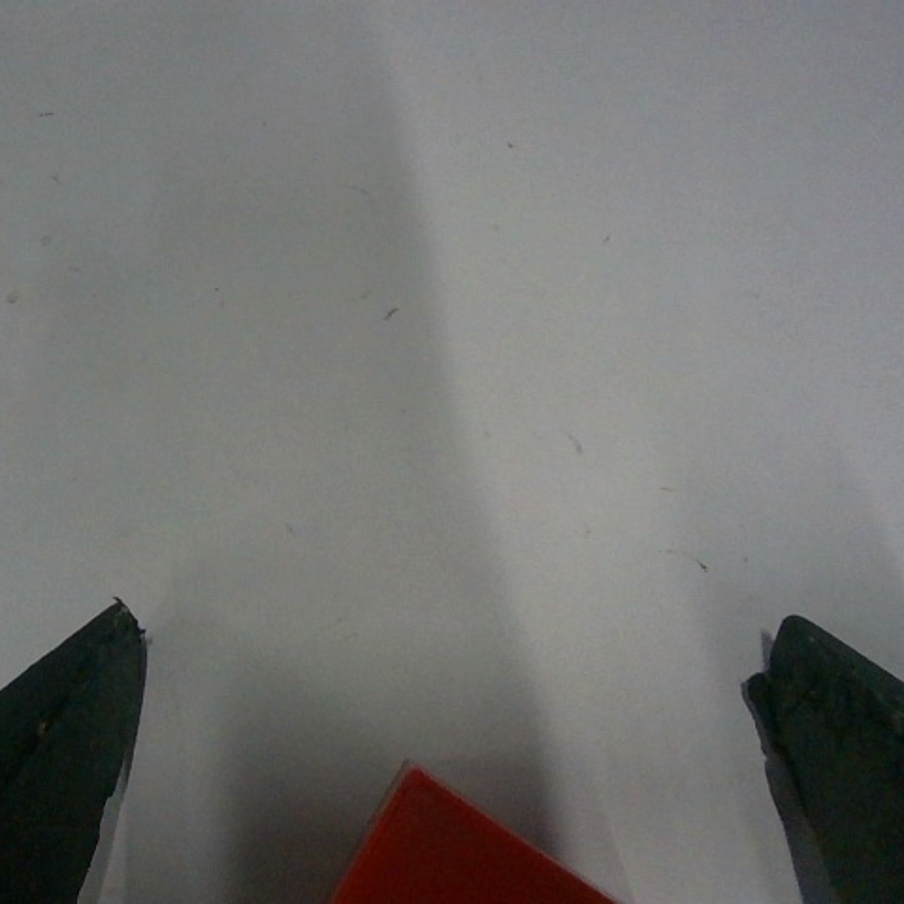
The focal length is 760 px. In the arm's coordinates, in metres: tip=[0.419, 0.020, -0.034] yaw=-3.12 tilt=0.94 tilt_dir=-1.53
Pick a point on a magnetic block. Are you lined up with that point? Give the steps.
Magnetic block: pixel (462, 848)
Where the gripper would land if lowered vertically: (451, 642)
Gap right in the image ≈ -0.001 m
Gap up in the image ≈ -0.024 m
Image right, in the arm's axes = (cos(yaw), sin(yaw)) = (cos(-3.12), sin(-3.12)) = (-1.000, -0.022)
Image up, in the arm's axes = (-sin(yaw), cos(yaw)) = (0.022, -1.000)
Move = gap right × image right + gap up × image up = -0.001 × (-1.000, -0.022) + (-0.024) × (0.022, -1.000) = (0.000, 0.024) m
Goal = tip + move = (0.419, 0.020) + (0.000, 0.024) = (0.419, 0.044) m
Length of the move = √(0.000² + 0.024²) = 0.024 m
Lined up (within 0.02 m)? 0.024 ≥ 0.02, so no
